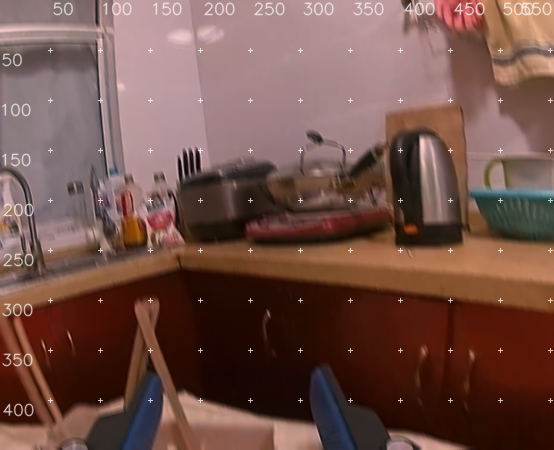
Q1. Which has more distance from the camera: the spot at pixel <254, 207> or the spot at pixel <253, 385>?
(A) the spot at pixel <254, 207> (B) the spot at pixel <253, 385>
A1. A

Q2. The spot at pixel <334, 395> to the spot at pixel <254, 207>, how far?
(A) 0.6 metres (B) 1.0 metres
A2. B

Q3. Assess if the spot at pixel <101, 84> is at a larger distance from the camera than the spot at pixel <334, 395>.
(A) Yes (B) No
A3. A

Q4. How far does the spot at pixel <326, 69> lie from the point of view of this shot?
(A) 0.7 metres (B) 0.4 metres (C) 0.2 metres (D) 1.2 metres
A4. D

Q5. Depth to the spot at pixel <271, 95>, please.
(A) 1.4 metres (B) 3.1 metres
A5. A

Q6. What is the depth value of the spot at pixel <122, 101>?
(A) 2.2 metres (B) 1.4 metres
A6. B

